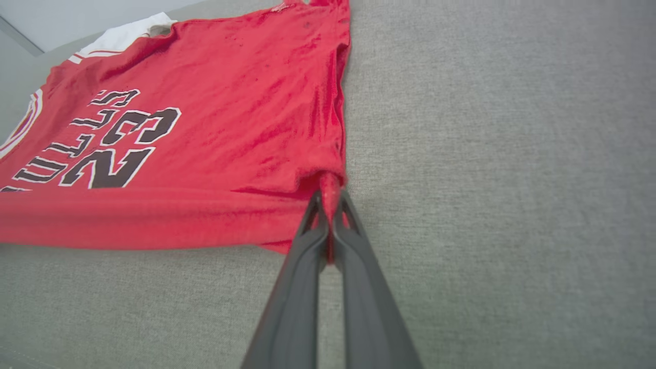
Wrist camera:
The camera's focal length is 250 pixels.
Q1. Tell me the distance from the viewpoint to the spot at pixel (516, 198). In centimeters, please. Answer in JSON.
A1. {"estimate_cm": 13.7}

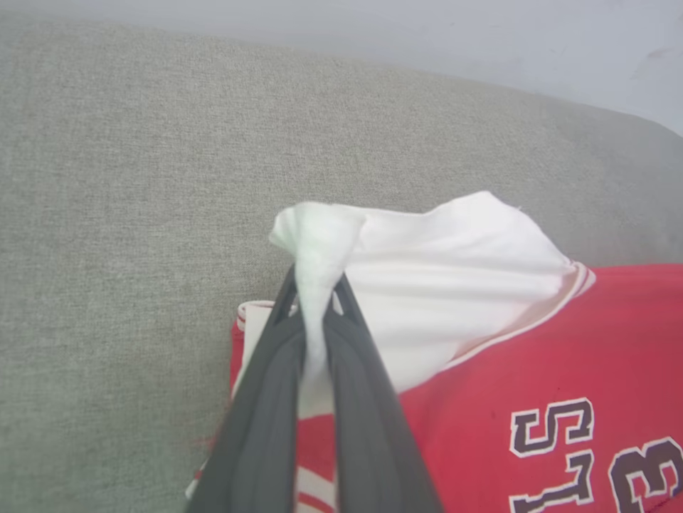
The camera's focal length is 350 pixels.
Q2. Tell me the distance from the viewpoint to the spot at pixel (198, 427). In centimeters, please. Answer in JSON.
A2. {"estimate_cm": 15.2}

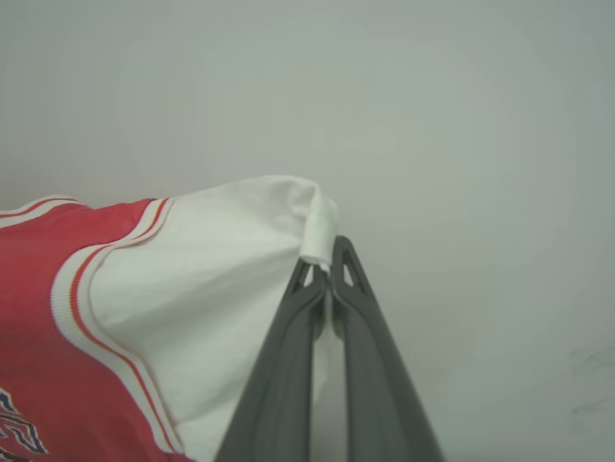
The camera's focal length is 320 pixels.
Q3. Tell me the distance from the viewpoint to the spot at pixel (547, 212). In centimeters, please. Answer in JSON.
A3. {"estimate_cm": 27.4}

